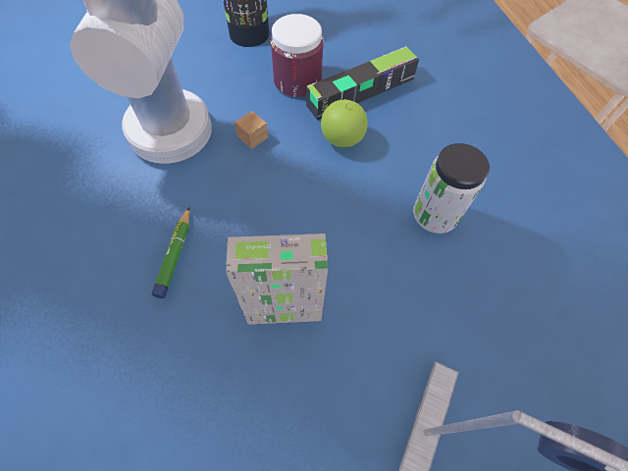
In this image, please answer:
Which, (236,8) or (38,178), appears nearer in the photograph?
(38,178)

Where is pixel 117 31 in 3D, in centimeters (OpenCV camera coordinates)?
(-21.5, -22.3, 45.4)

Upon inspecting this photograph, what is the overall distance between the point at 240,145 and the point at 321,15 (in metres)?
0.357

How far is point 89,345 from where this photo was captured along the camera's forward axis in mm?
513

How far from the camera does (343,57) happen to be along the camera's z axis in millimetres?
766

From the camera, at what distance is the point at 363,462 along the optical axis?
1.511 ft

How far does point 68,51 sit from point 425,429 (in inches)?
33.41

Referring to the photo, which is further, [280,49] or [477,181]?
[280,49]

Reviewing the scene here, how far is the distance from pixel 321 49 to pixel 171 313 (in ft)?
1.499

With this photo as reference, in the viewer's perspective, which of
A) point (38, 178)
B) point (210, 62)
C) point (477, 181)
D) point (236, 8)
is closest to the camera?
point (477, 181)

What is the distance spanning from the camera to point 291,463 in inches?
18.05

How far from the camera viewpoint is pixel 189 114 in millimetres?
647

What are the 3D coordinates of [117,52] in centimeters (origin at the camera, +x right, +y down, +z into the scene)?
(-22.5, -21.0, 47.5)

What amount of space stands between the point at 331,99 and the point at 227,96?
18.4 centimetres

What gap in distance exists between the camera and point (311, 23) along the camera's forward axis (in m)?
0.650

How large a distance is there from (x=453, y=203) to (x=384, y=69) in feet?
0.974

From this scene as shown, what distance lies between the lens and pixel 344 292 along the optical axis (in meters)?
0.552

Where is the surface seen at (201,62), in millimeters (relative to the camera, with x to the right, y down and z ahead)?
(-204, -314, 752)

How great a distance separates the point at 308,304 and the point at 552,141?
1.666ft

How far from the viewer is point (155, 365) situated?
504 millimetres

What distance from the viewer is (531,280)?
1.860 feet

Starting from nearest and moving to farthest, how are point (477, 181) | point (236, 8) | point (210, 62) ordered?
point (477, 181) → point (236, 8) → point (210, 62)
